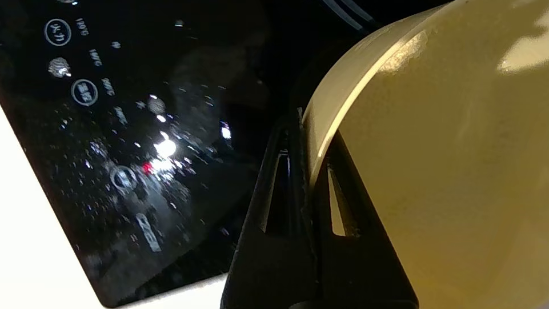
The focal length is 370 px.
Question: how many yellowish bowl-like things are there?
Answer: there's just one.

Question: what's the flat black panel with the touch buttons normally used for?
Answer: cooking or heating food

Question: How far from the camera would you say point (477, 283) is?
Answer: 177 millimeters.

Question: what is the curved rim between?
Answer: the black gripper fingers

